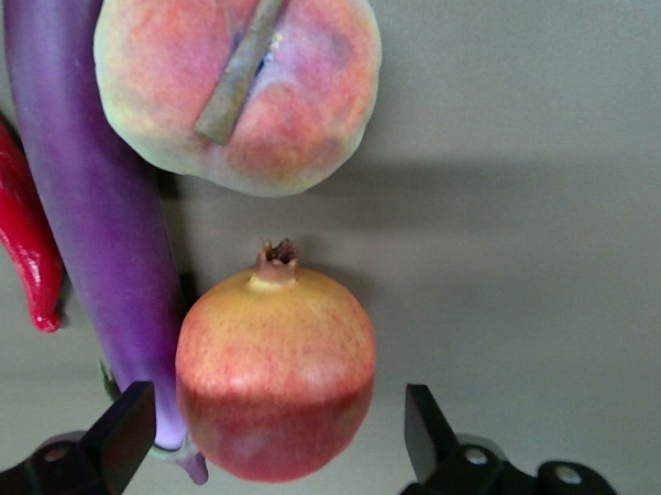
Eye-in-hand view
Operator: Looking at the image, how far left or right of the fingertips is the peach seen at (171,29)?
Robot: I need to move sideways to line up with the peach seen at (171,29), and the move is 22 mm to the left.
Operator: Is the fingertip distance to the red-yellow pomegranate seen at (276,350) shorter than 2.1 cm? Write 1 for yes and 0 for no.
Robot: 0
